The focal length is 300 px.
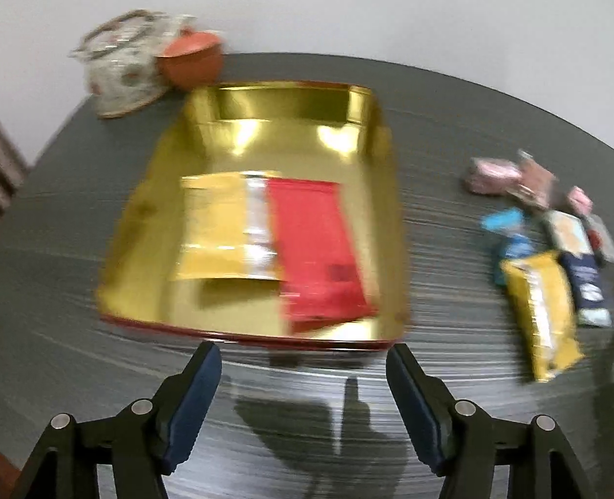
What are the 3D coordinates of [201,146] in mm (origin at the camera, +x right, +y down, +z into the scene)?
(-103, -104, 274)

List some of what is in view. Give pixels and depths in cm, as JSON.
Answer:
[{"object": "red packet", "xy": [318, 250], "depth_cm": 19.1}, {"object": "gold tin", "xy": [145, 211], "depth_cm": 19.4}, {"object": "yellow packet", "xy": [216, 226], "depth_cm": 19.6}]

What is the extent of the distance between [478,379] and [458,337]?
0.03 meters

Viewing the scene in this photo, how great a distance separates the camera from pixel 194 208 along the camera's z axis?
0.20m

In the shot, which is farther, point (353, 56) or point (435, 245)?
point (353, 56)

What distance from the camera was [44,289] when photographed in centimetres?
19.5

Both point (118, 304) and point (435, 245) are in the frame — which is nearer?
point (118, 304)

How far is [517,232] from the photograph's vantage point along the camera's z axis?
0.662ft

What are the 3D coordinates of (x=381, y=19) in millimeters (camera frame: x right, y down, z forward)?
(110, -341, 339)

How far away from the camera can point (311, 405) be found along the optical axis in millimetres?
164

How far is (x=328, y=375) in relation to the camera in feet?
0.57

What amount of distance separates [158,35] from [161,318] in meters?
0.37

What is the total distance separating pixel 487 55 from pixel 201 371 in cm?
54.0

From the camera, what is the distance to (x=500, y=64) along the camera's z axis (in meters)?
0.34

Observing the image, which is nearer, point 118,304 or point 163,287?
point 118,304

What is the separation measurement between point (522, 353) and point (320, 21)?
477 mm

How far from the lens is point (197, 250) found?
7.21 inches

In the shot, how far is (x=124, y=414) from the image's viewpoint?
62mm
